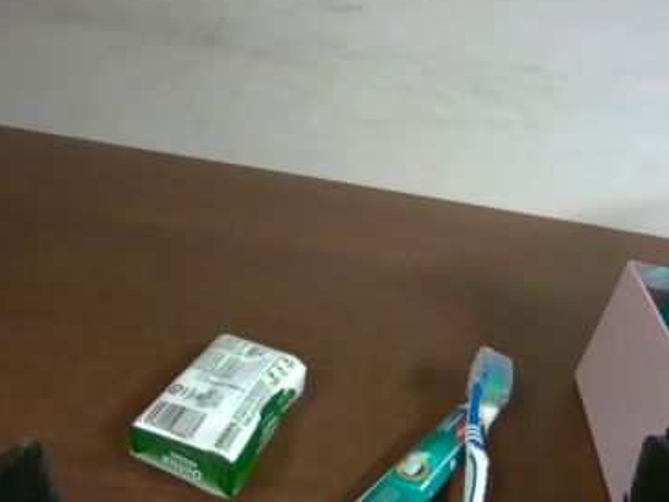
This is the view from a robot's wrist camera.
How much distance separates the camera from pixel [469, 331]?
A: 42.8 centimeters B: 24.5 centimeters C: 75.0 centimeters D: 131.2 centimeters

A: 42.8 centimeters

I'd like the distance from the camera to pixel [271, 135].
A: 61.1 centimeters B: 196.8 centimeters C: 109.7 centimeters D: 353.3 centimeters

A: 61.1 centimeters

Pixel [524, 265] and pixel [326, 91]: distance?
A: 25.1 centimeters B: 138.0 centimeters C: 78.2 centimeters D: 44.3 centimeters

A: 25.1 centimeters

